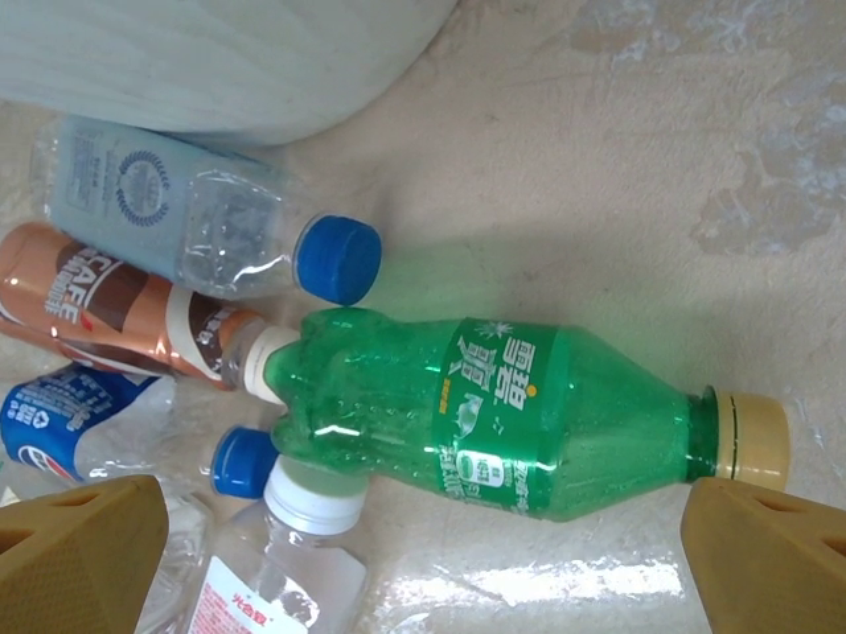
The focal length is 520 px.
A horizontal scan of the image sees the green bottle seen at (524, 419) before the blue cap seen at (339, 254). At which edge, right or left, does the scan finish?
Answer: left
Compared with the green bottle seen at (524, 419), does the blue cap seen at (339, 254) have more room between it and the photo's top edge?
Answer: no
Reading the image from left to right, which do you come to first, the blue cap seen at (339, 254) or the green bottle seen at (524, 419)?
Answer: the blue cap
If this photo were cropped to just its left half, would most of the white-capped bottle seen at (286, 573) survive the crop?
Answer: yes
